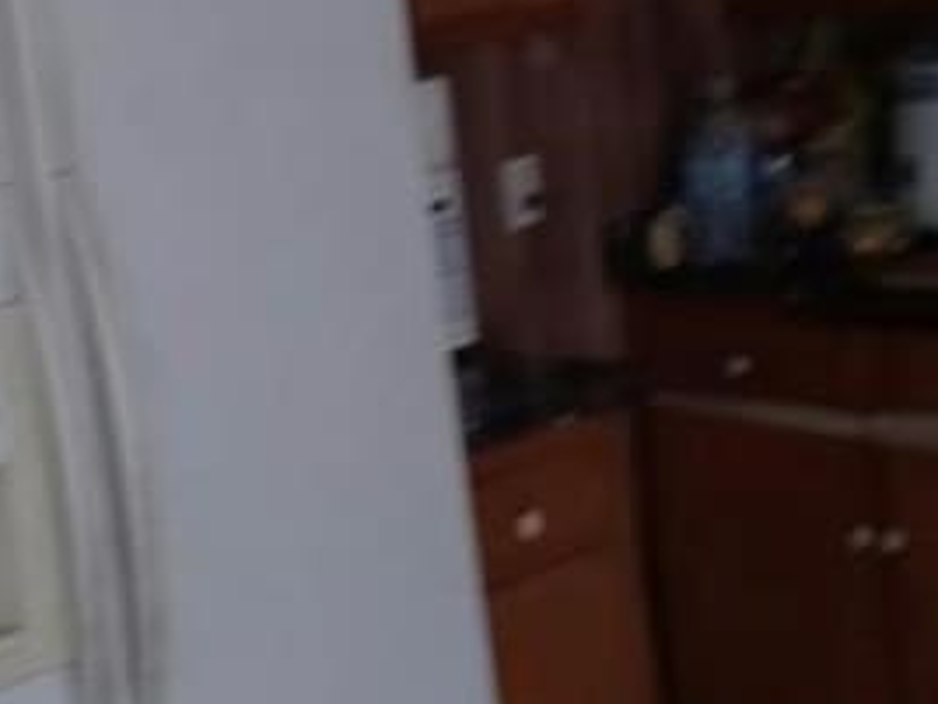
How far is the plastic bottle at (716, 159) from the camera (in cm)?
345.5
